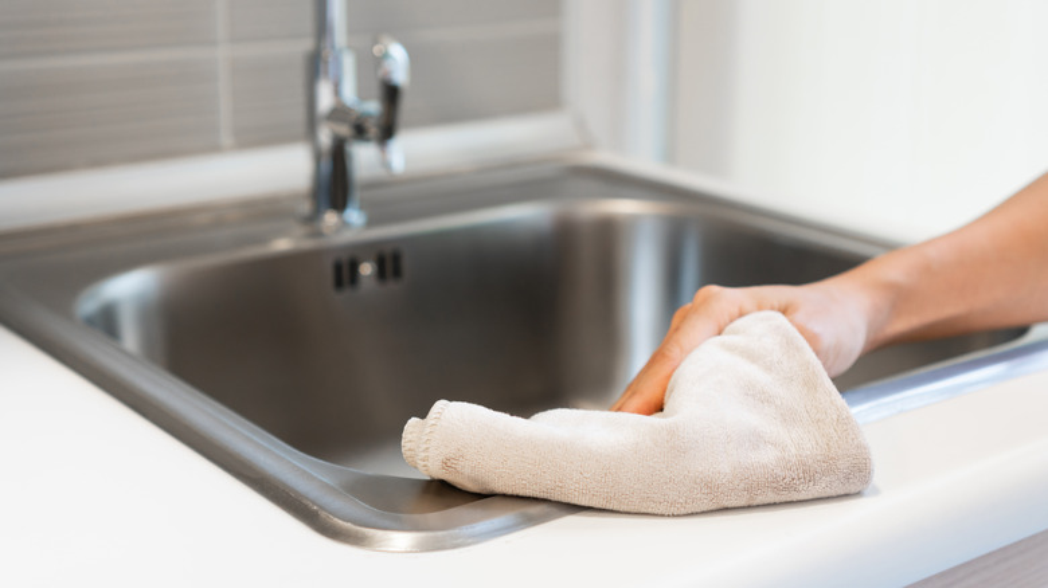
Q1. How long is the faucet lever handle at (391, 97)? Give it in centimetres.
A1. 11.3 centimetres.

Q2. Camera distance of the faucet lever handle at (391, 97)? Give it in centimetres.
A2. 154.1 centimetres.

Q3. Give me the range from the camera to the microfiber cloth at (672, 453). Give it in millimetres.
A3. 988 millimetres.

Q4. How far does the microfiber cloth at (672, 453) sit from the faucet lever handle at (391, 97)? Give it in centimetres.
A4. 63.6 centimetres.

